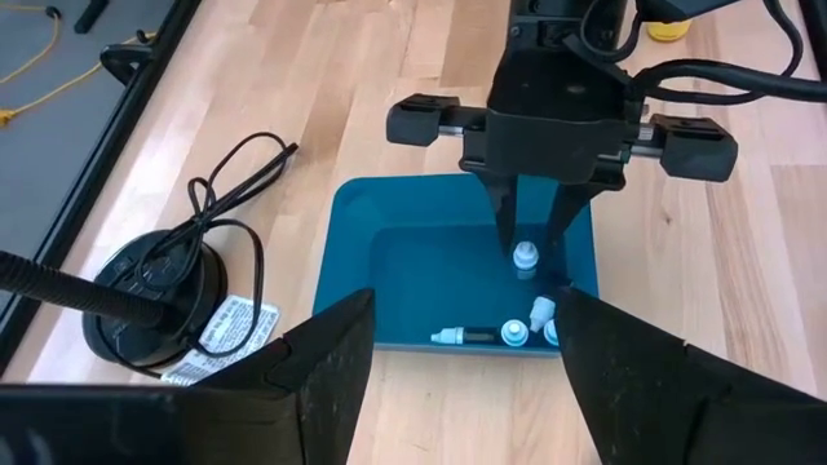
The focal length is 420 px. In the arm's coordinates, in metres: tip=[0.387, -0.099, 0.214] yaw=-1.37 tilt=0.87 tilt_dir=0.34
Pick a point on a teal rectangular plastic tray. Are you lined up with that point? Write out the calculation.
Teal rectangular plastic tray: pixel (411, 247)
Spot straight below the gripper: (484, 410)
Gap right in the picture ≈ -0.052 m
Gap up in the picture ≈ 0.133 m
Picture right, in the arm's axes = (cos(yaw), sin(yaw)) = (cos(-1.37), sin(-1.37)) = (0.199, -0.980)
Picture up, in the arm's axes = (-sin(yaw), cos(yaw)) = (0.980, 0.199)
Move = gap right · picture right + gap up · picture up = -0.052 · (0.199, -0.980) + 0.133 · (0.980, 0.199) = (0.120, 0.077) m
New position = tip + move = (0.387, -0.099) + (0.120, 0.077) = (0.507, -0.022) m
Distance to move = √(0.120² + 0.077²) = 0.143 m
Lined up (within 0.02 m)? 0.143 ≥ 0.02, so no
